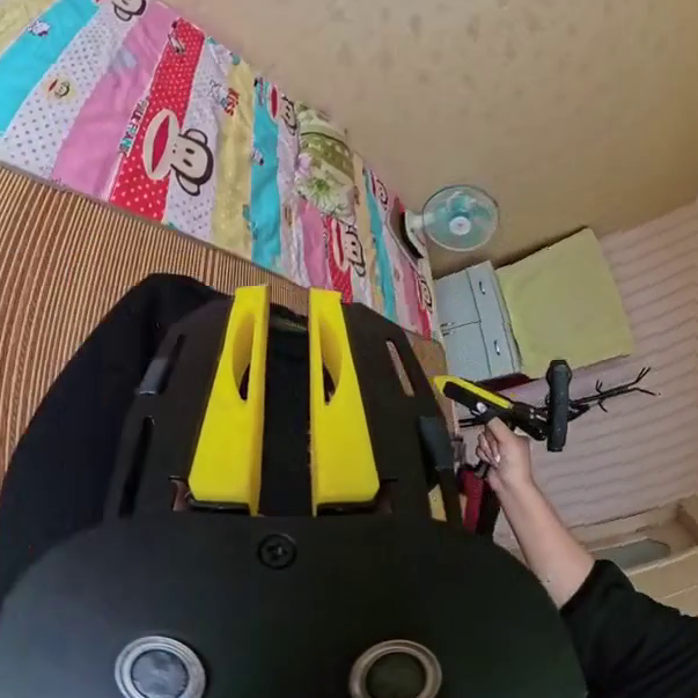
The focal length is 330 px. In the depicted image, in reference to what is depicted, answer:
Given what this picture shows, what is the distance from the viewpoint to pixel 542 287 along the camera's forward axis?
275.1 cm

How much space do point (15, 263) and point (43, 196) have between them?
0.145 metres

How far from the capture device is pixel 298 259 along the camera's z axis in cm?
101.1

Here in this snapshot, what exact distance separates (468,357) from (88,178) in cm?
293.9

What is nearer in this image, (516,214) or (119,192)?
(119,192)

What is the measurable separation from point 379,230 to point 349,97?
677mm

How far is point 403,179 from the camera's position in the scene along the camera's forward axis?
181.9 centimetres

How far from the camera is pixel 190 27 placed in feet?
2.260

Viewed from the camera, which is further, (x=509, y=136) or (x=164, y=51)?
(x=509, y=136)

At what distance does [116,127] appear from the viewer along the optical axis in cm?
49.8

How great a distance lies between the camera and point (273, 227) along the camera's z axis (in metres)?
0.923

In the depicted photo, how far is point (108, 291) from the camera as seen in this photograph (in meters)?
0.477

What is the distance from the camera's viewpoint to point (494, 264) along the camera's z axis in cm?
306.5

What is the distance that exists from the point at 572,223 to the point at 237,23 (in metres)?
2.987

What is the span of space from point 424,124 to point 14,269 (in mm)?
1761

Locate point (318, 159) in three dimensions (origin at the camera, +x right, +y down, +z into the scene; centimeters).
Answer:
(-10.2, -75.4, 115.6)

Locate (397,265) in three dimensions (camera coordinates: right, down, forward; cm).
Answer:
(26.4, -43.1, 168.3)

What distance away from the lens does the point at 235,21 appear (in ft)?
2.439

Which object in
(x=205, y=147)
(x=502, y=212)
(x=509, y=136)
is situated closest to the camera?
(x=205, y=147)

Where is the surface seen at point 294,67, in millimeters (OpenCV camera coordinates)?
(-181, -1146, 1001)

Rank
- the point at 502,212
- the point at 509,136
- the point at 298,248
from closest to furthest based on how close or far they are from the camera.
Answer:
the point at 298,248 < the point at 509,136 < the point at 502,212

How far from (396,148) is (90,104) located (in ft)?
4.943

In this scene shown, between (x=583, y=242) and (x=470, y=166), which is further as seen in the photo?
(x=583, y=242)
